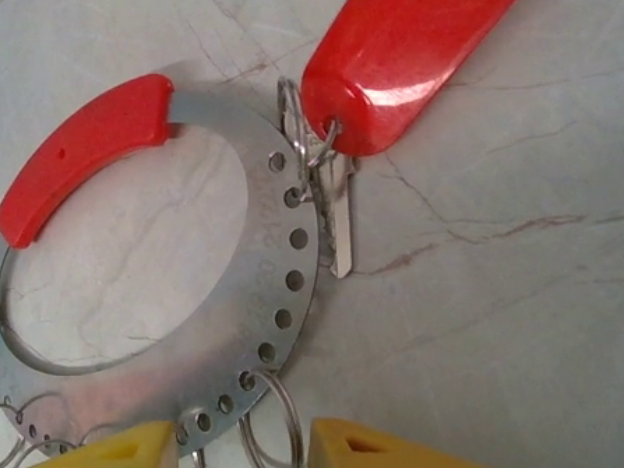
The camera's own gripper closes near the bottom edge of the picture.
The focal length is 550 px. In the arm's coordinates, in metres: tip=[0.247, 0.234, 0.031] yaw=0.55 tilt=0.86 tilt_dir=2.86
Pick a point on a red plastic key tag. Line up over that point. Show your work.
Red plastic key tag: pixel (420, 27)
Spot straight below the gripper: (303, 430)
Gap right in the image ≈ 0.032 m
Gap up in the image ≈ 0.069 m
Image right, in the arm's axes = (cos(yaw), sin(yaw)) = (cos(0.55), sin(0.55)) = (0.853, 0.523)
Image up, in the arm's axes = (-sin(yaw), cos(yaw)) = (-0.523, 0.853)
Move = gap right × image right + gap up × image up = 0.032 × (0.853, 0.523) + 0.069 × (-0.523, 0.853) = (-0.009, 0.076) m
Target = tip + move = (0.247, 0.234) + (-0.009, 0.076) = (0.238, 0.310) m
Distance to move = √((-0.009)² + 0.076²) = 0.077 m
Lined up before moving (within 0.02 m)? 0.077 ≥ 0.02, so no
